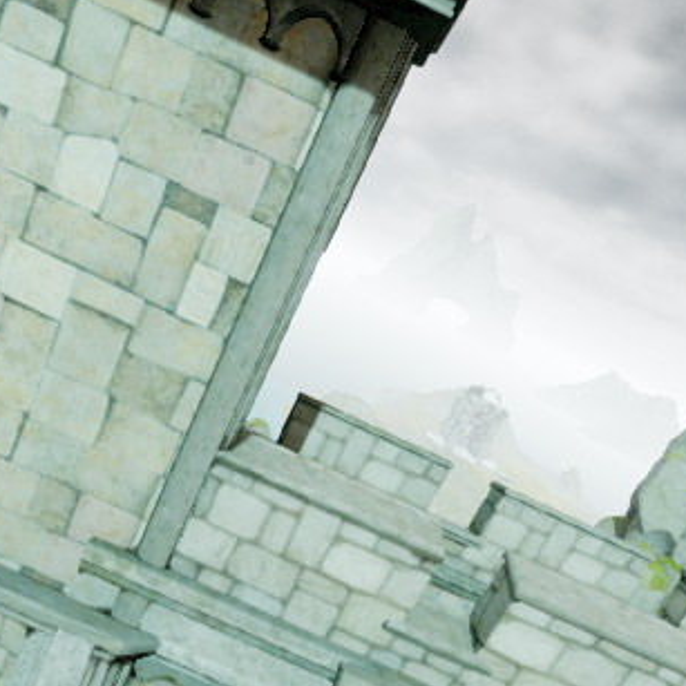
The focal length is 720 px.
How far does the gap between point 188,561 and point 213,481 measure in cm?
81

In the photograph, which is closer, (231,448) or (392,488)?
(231,448)

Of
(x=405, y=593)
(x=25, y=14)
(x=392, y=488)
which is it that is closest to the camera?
(x=25, y=14)

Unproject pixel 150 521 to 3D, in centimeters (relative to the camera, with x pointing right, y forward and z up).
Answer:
(-171, 601, -160)

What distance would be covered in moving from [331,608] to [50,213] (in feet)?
13.6

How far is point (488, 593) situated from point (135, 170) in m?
4.89

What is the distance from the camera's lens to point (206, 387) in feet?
19.4

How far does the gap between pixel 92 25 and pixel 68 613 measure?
4787 millimetres

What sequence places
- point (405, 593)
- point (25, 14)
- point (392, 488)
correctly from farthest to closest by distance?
1. point (392, 488)
2. point (405, 593)
3. point (25, 14)

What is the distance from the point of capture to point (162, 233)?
227 inches

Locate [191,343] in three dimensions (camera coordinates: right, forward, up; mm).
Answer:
(-1284, 5885, -32)

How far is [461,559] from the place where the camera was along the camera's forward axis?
976 cm

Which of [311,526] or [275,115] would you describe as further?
[311,526]

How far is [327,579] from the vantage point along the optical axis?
6183 mm

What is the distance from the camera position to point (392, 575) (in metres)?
6.20

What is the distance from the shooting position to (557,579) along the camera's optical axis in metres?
6.68

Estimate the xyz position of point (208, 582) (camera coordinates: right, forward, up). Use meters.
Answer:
(-1.23, 6.14, -2.19)

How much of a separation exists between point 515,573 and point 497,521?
334 cm

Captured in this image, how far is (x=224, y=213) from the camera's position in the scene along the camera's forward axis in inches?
227

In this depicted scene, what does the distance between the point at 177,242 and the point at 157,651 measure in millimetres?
3689

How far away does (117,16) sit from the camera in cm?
558

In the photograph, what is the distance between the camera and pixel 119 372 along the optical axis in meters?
5.89

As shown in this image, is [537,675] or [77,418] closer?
[77,418]
